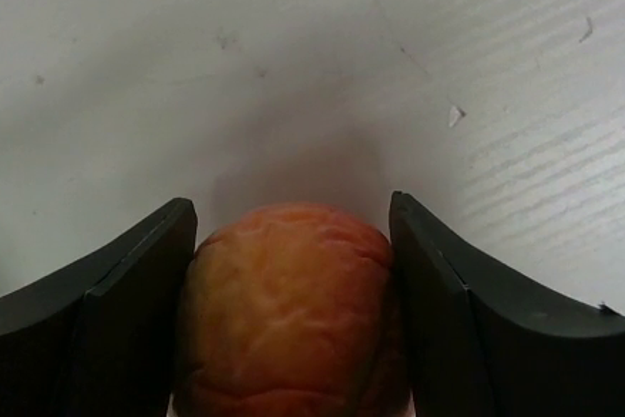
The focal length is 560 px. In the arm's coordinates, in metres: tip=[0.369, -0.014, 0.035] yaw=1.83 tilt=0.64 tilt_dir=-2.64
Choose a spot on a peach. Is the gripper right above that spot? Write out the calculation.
Peach: pixel (291, 387)
Where the gripper would land: (292, 209)
Error right in the image ~ 0.011 m
Error up in the image ~ -0.011 m
Image right, in the arm's axes = (cos(yaw), sin(yaw)) = (cos(1.83), sin(1.83)) = (-0.256, 0.967)
Image up, in the arm's axes = (-sin(yaw), cos(yaw)) = (-0.967, -0.256)
Move = error right * image right + error up * image up = 0.011 * (-0.256, 0.967) + (-0.011) * (-0.967, -0.256) = (0.008, 0.013) m
Goal = tip + move = (0.369, -0.014) + (0.008, 0.013) = (0.377, -0.001) m
Length of the move = sqrt(0.008**2 + 0.013**2) = 0.015 m
Lined up (within 0.02 m)? 0.015 < 0.02, so yes
